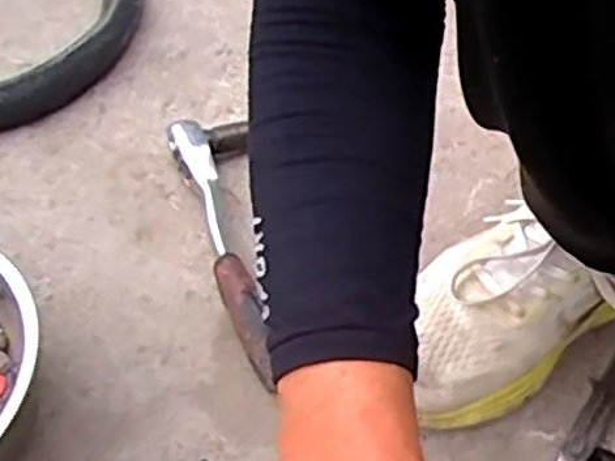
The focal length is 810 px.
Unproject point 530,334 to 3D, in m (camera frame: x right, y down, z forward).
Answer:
(0.138, 0.065, 0.487)

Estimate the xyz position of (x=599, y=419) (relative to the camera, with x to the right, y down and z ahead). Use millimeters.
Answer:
(188, 122, 503)

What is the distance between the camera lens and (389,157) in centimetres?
31.7

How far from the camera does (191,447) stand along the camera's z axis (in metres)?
0.50

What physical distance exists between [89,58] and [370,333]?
0.50 m

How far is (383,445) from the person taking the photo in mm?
264

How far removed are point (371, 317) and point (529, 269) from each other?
0.24 meters

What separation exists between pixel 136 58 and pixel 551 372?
1.491 ft

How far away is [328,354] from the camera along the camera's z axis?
278 mm

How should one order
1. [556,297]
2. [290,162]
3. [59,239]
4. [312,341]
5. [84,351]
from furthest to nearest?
[59,239]
[84,351]
[556,297]
[290,162]
[312,341]

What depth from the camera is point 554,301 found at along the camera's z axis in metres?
0.48

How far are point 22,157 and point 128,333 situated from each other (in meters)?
0.19

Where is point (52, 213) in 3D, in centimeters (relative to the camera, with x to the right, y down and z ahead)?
(-19.2, -1.2, 62.6)

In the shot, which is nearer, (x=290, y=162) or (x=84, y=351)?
(x=290, y=162)

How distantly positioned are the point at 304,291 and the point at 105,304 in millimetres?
320

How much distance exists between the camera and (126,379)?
54.1 centimetres

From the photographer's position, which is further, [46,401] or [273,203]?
[46,401]

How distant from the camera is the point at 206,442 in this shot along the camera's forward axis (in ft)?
1.65

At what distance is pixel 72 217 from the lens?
62.3 cm

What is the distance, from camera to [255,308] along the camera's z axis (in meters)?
0.53

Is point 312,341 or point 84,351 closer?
point 312,341

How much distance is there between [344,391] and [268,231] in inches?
3.02

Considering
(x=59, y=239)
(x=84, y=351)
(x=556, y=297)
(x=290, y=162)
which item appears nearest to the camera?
(x=290, y=162)
